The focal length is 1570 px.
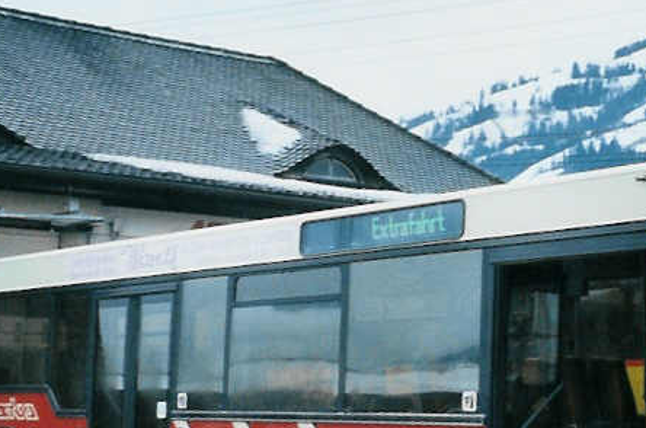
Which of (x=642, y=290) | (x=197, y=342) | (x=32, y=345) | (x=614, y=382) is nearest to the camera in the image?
(x=642, y=290)

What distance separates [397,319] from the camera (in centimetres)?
1104

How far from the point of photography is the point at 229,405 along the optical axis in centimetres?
1272

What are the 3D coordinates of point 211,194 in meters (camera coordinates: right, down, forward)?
(-1.83, -0.32, 26.06)

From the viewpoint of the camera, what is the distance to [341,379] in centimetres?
1148

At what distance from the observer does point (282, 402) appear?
1210cm

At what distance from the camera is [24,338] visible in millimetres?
15785

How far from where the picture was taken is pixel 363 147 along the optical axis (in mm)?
33547

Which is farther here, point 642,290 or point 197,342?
point 197,342

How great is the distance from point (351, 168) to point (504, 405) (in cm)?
2086

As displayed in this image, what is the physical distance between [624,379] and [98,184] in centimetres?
1511

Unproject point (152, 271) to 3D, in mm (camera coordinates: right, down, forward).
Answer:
(-1516, 513, 14030)

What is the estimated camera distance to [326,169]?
101 ft

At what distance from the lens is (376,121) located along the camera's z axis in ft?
118

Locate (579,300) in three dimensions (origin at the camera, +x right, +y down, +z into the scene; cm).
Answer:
(175, 59, 1056)

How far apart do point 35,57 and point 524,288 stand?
22.0 m

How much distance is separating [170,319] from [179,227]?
39.2 feet

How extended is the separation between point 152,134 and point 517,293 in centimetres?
1899

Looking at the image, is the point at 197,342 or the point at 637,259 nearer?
the point at 637,259

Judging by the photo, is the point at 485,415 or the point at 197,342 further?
the point at 197,342

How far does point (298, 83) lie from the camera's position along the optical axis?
121 feet

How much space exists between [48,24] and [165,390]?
838 inches

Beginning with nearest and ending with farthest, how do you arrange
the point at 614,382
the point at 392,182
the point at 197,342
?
the point at 614,382
the point at 197,342
the point at 392,182
